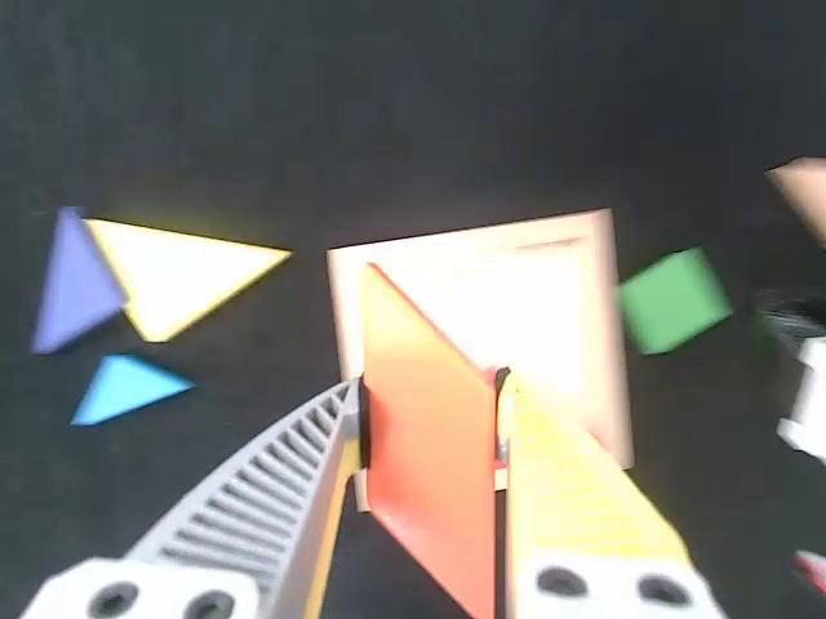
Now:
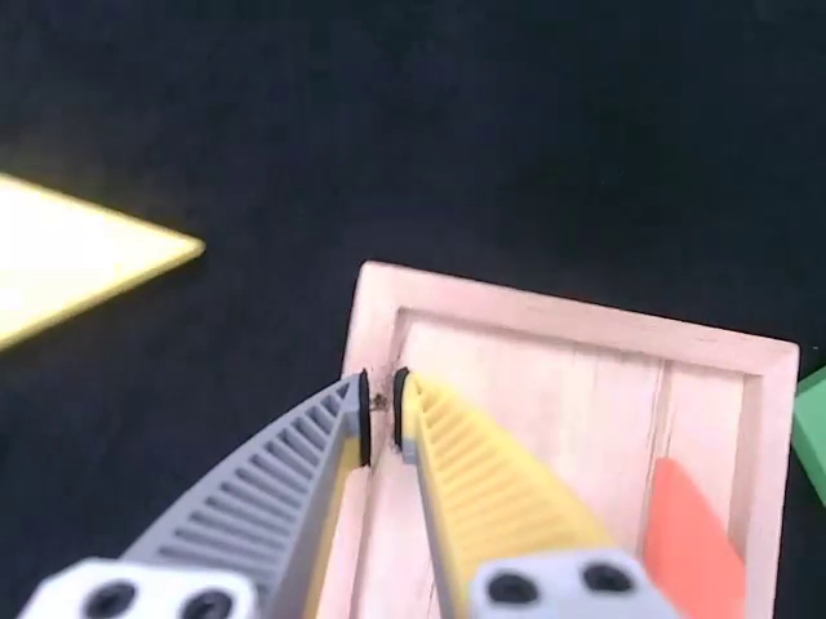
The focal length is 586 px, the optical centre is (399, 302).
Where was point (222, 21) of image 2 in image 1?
[270, 131]
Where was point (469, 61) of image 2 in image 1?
[415, 130]
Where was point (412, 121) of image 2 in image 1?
[385, 172]
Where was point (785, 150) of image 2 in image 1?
[623, 150]
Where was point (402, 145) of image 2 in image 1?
[381, 187]
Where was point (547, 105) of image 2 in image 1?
[465, 148]
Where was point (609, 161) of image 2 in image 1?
[507, 177]
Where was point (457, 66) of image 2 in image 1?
[408, 134]
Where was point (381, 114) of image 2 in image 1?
[367, 170]
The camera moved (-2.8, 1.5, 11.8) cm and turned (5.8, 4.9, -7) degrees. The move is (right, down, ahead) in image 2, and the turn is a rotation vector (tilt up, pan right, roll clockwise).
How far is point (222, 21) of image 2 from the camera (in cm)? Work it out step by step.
Same point in image 1: (270, 131)
Lens distortion: small
Without the rotation = (270, 131) rotated by (-5.8, -4.9, 7) degrees = (239, 173)
Shift in y = 173 - 21 = 152 px
Pixels from centre = 173 - 302 = -129 px
Depth = (focal length * move down - pixels from centre * move ahead) / shift = (586 * 1.5 - (-129) * 11.8) / 152 = (879 - (-1522.2)) / 152 = 2401.2 / 152 = 15.8 cm
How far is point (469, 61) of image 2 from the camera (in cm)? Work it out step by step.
Same point in image 1: (415, 130)
Lens distortion: small
Without the rotation = (415, 130) rotated by (-5.8, -4.9, 7) degrees = (382, 193)
Shift in y = 193 - 61 = 132 px
Pixels from centre = 193 - 302 = -109 px
Depth = (focal length * move down - pixels from centre * move ahead) / shift = (586 * 1.5 - (-109) * 11.8) / 132 = (879 - (-1286.2)) / 132 = 2165.2 / 132 = 16.4 cm
